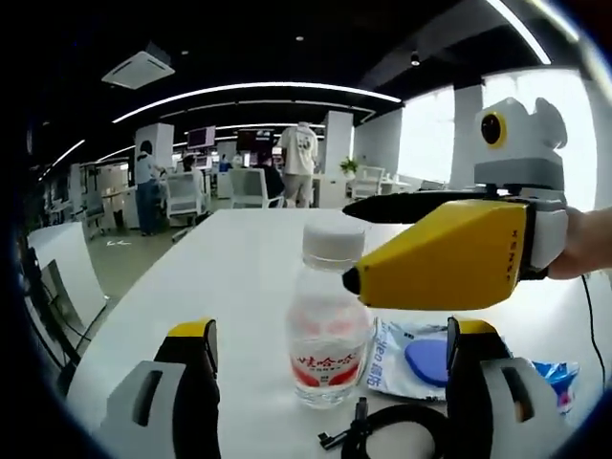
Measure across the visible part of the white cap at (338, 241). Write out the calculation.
Physical span: about 3.0 cm
Endpoints: (303, 241), (363, 241)
Span in the image = 363 - 303 = 60 px
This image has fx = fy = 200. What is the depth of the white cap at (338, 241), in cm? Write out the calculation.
Depth = focal length * physical span / span in the image = 200 * 3.0 / 60 = 10.0 cm
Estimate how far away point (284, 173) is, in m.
2.450
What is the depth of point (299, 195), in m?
2.682
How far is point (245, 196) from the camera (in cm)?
205.0
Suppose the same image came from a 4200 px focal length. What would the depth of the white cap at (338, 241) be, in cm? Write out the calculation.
Depth = focal length * physical span / span in the image = 4200 * 3.0 / 60 = 210.0 cm
